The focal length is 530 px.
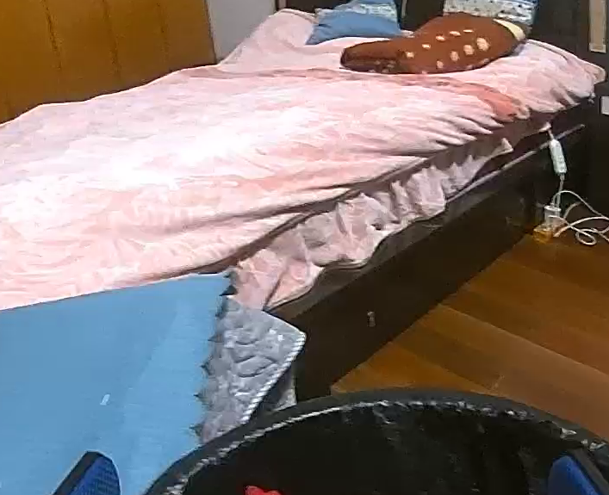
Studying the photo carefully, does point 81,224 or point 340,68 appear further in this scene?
point 340,68

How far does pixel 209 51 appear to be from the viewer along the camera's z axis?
3618 millimetres

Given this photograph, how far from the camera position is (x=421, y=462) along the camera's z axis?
1.137ft

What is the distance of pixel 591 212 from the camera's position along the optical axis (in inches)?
64.47

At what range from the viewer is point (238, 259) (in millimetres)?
889

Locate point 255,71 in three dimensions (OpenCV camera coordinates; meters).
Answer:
(-0.198, -0.699, 2.013)

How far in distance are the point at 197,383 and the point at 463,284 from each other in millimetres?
1073

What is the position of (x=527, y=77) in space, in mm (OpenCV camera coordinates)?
(651, -524, 1424)

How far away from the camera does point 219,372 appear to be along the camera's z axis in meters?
0.529

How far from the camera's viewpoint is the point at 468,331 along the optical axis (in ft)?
3.987

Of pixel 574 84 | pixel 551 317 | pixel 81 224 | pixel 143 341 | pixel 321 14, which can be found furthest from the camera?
pixel 321 14

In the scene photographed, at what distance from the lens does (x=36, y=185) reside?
0.891 meters

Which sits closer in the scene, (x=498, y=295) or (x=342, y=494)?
(x=342, y=494)

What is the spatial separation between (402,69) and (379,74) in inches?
4.05

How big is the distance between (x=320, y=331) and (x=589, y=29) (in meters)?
1.573

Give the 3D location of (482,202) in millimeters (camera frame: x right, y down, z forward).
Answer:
(461, -124, 1324)

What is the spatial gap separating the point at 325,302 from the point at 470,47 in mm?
1060

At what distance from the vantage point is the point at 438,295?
1310 mm

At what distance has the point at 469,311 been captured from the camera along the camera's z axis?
1282 mm

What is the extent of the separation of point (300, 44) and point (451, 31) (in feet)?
2.902

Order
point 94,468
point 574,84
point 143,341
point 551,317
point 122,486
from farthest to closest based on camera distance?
1. point 574,84
2. point 551,317
3. point 143,341
4. point 122,486
5. point 94,468

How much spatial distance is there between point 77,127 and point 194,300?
128.2 cm

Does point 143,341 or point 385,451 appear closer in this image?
point 385,451
